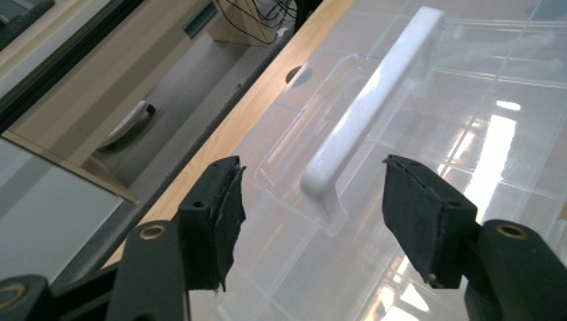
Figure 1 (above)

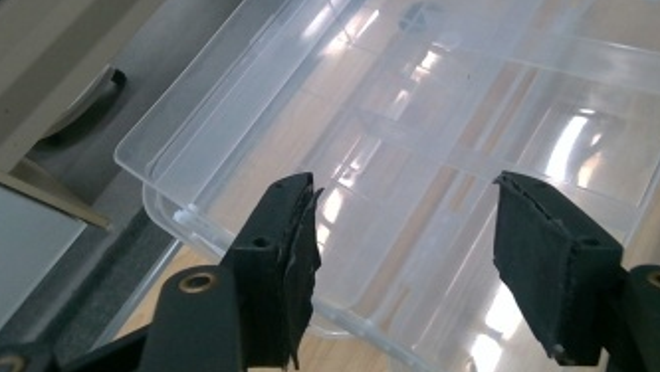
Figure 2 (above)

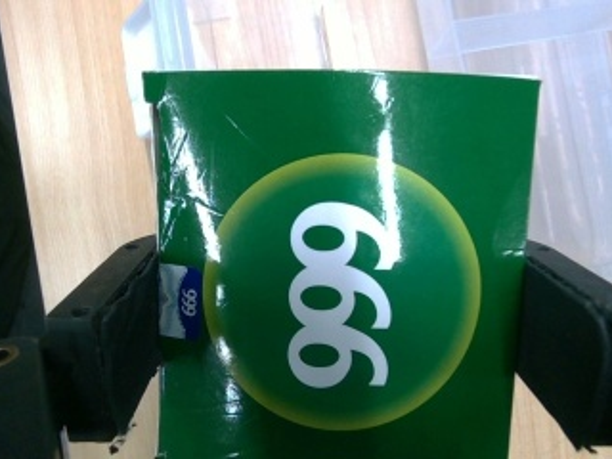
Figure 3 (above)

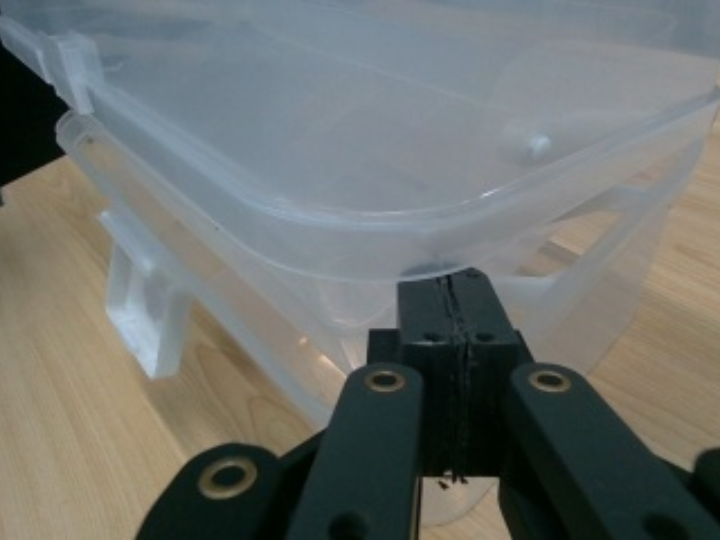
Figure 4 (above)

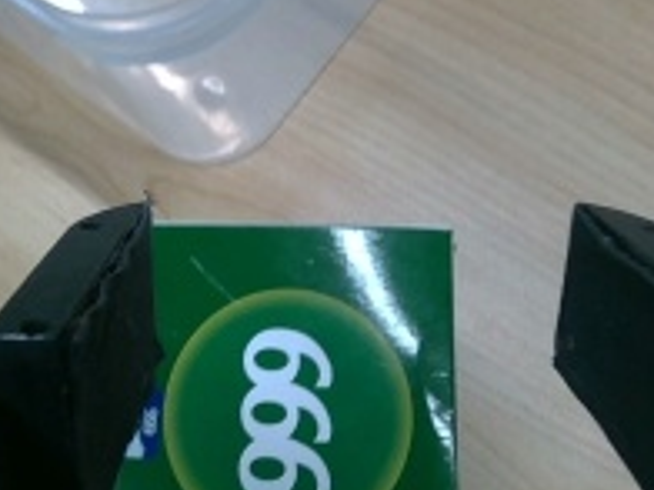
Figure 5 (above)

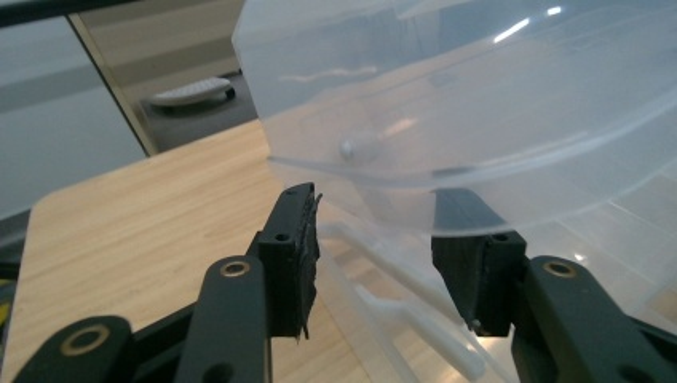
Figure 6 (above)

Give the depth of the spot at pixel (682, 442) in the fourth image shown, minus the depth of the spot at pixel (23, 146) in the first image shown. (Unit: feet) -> -2.9 ft
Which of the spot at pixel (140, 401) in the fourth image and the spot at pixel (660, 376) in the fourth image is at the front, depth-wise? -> the spot at pixel (660, 376) in the fourth image
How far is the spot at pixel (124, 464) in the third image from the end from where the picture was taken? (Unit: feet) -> 0.8 ft
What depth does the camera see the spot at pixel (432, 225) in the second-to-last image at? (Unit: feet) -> 0.8 ft
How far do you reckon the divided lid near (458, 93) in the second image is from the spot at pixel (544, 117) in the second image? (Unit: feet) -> 0.3 ft
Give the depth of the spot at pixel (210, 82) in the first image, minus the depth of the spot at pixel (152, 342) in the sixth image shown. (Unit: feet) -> 5.6 ft
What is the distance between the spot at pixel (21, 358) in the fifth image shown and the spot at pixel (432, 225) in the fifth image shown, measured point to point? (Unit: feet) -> 0.6 ft
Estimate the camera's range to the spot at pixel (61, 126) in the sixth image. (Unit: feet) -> 3.8 ft
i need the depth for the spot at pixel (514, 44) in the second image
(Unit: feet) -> 1.3 ft
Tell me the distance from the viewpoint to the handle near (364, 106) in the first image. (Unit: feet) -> 0.4 ft
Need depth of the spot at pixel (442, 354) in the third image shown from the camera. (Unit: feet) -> 0.3 ft
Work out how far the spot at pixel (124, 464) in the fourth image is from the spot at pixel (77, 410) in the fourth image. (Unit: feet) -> 0.2 ft
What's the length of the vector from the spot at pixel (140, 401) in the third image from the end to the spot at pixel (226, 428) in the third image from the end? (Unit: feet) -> 0.2 ft
